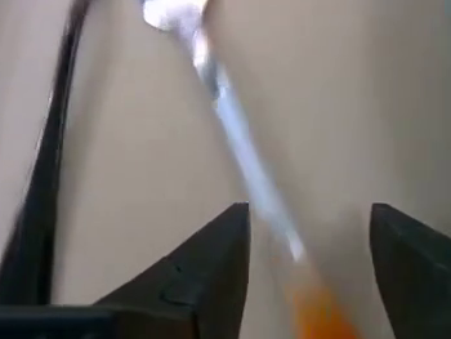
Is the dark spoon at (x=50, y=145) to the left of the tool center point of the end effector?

yes

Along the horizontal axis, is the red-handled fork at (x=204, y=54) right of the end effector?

no

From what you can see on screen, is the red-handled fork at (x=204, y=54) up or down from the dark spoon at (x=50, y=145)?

up

